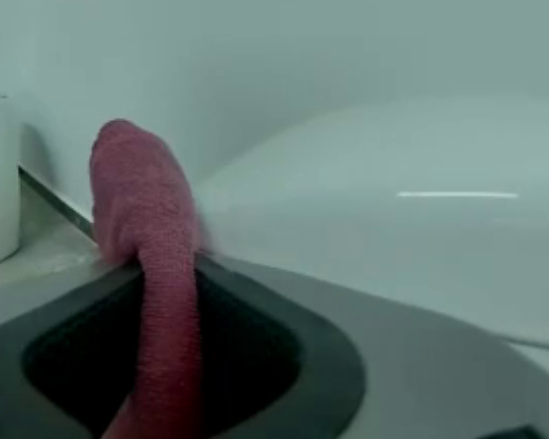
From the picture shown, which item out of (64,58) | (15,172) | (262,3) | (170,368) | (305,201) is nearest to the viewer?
(170,368)

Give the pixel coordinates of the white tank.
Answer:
[494,213]

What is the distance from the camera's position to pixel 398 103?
1.159 ft

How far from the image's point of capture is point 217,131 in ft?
1.64

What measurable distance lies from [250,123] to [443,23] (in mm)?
290

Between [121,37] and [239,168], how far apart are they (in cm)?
36.0

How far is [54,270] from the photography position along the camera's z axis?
0.86 meters

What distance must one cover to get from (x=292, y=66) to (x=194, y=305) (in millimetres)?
363

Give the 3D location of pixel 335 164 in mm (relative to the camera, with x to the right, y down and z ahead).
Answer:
(83, -70, 431)

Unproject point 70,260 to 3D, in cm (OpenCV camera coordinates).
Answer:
(-63.8, 17.7, 90.7)

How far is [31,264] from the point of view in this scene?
0.85 metres

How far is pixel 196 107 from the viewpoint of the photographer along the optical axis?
49.3cm

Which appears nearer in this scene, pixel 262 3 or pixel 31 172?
pixel 262 3

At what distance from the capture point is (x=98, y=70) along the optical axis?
0.56 metres

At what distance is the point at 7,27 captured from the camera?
70.2 centimetres

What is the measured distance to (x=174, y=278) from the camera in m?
0.10

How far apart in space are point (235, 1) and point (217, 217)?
1.264ft

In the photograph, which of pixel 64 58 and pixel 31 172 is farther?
pixel 31 172
